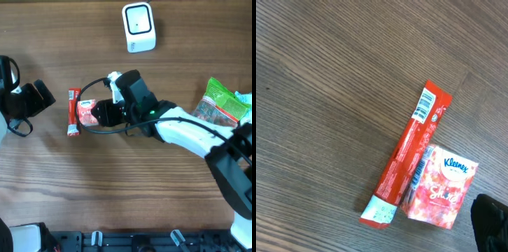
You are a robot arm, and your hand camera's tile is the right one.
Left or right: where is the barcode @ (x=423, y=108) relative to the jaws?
right
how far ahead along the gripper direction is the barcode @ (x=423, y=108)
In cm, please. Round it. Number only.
14
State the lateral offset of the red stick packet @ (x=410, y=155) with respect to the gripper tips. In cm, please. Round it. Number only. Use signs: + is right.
+5
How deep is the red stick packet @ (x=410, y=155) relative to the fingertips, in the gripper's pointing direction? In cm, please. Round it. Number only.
12
